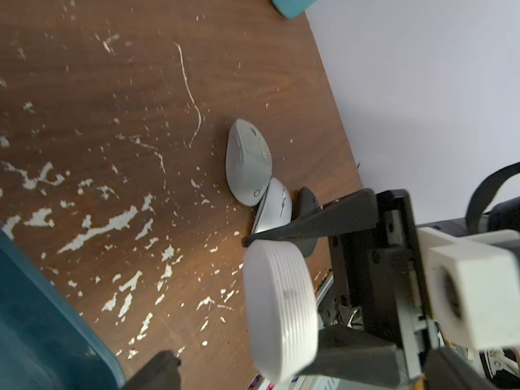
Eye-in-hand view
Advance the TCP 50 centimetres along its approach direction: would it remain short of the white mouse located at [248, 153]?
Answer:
No
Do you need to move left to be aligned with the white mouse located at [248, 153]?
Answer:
Yes
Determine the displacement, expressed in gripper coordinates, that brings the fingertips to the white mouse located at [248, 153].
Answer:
Left by 5.9 centimetres, down by 3.5 centimetres, forward by 28.8 centimetres
